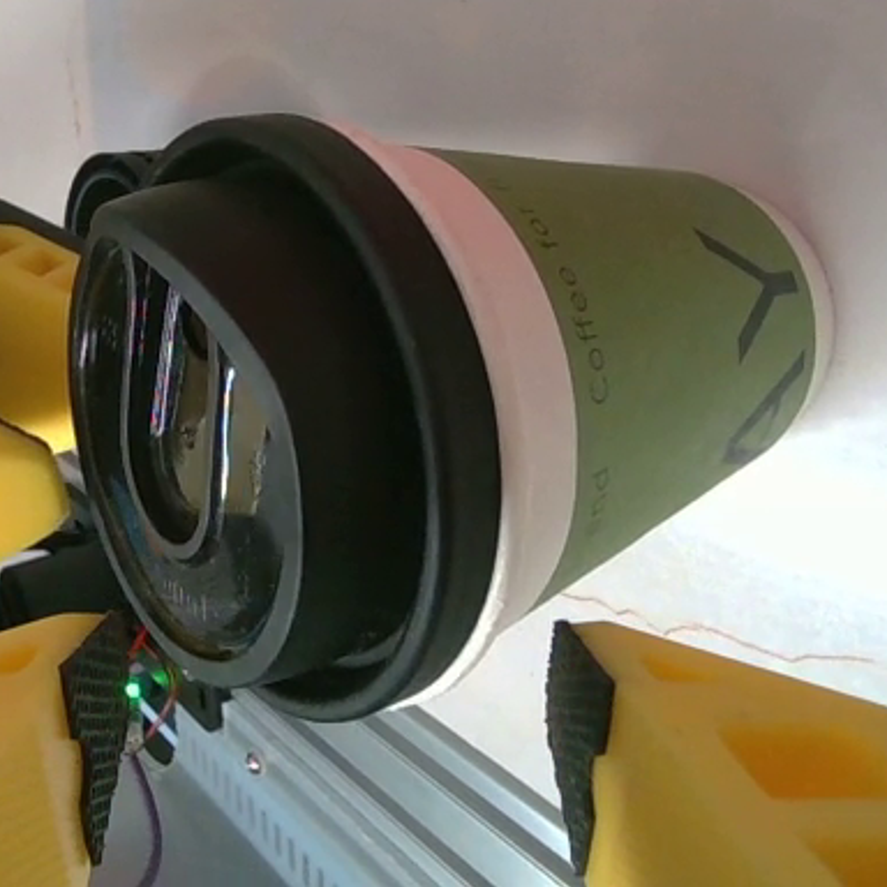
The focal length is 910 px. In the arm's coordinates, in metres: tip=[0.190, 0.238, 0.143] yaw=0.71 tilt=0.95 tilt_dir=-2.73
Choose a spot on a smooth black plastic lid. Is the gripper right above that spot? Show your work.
Smooth black plastic lid: at (287, 405)
Going straight down, the gripper lands at: (462, 607)
Gap right in the image: about -0.008 m
Gap up in the image: about 0.026 m
Image right, in the arm's axes = (cos(yaw), sin(yaw)) = (cos(0.71), sin(0.71)) = (0.758, 0.652)
Image up, in the arm's axes = (-sin(yaw), cos(yaw)) = (-0.652, 0.758)
Move = gap right * image right + gap up * image up = -0.008 * (0.758, 0.652) + 0.026 * (-0.652, 0.758) = (-0.023, 0.014) m
Target = tip + move = (0.190, 0.238) + (-0.023, 0.014) = (0.167, 0.252) m
Length of the move = sqrt((-0.023)^2 + 0.014^2) = 0.027 m
Lined up (within 0.02 m)? 0.027 >= 0.02, so no
